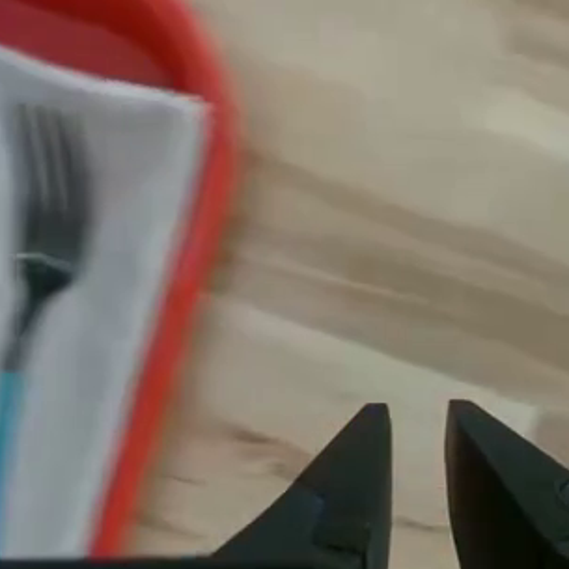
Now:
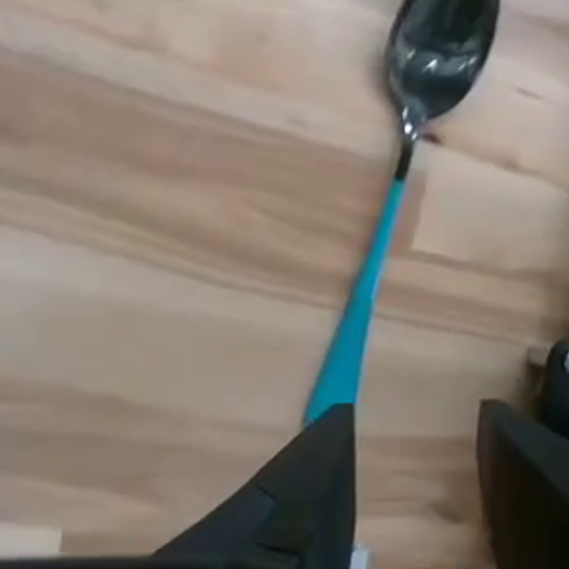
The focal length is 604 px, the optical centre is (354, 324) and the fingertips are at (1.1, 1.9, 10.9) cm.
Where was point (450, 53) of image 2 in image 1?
out of view
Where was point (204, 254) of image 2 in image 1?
out of view
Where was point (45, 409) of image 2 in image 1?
[547, 284]
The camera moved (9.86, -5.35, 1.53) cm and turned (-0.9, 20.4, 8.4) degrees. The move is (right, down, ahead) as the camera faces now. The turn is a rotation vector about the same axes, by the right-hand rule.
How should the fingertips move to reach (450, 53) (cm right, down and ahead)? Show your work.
Same point in image 1: out of view, so can't triangulate
Depth by eye ≈ 24.5 cm
Right of the camera = (x - centre x) × depth / focal length = (450 - 354) × 24.5 / 604 = 3.9 cm
Down from the camera = (y - centre y) × depth / focal length = (53 - 324) × 24.5 / 604 = -11.0 cm
From the fingertips = (right, down, depth) - fingertips = (3.9, -11.0, 24.5) - (1.1, 1.9, 10.9) = (2.8, -12.9, 13.6) cm
Between the fingers? no
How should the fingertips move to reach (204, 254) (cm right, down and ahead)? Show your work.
Same point in image 1: out of view, so can't triangulate
Depth by eye ≈ 23.4 cm
Right of the camera = (x - centre x) × depth / focal length = (204 - 354) × 23.4 / 604 = -5.8 cm
Down from the camera = (y - centre y) × depth / focal length = (254 - 324) × 23.4 / 604 = -2.7 cm
From the fingertips = (right, down, depth) - fingertips = (-5.8, -2.7, 23.4) - (1.1, 1.9, 10.9) = (-6.9, -4.6, 12.5) cm
Between the fingers? no
